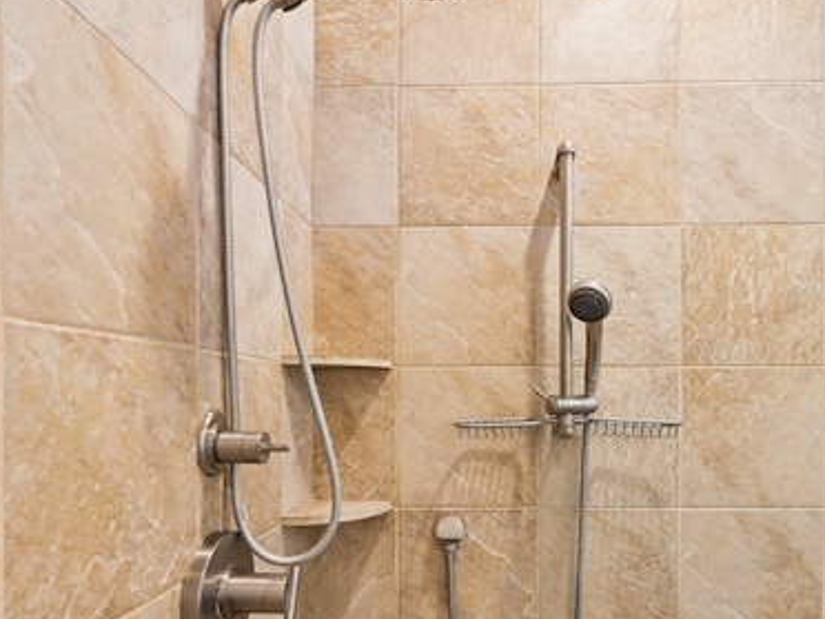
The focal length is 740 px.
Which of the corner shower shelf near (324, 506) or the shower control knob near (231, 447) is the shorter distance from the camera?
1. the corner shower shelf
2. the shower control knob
2.
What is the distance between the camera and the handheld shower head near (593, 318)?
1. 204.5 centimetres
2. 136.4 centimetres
2.
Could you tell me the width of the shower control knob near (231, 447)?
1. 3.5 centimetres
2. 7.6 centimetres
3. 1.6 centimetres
2.
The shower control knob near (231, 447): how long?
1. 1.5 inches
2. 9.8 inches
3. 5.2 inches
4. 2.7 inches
3.
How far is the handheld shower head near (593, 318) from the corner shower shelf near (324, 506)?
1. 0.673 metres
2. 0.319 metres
1.
